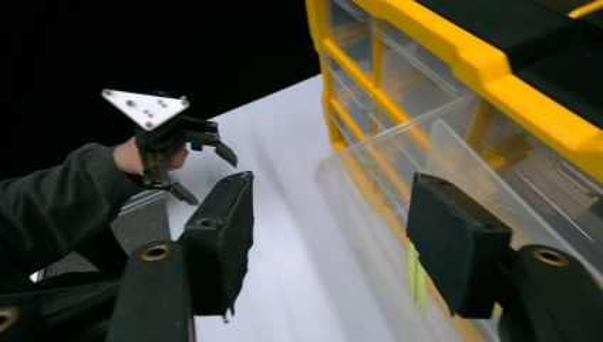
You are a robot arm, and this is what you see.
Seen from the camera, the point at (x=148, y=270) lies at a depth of 6 centimetres.
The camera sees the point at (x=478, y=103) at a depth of 18 centimetres.
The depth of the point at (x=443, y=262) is 8 centimetres.
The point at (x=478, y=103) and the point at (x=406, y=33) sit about 7 centimetres from each other.
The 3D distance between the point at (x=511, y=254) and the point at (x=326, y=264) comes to 38 centimetres.
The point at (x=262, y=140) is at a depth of 61 centimetres.
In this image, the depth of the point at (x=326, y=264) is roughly 44 centimetres.
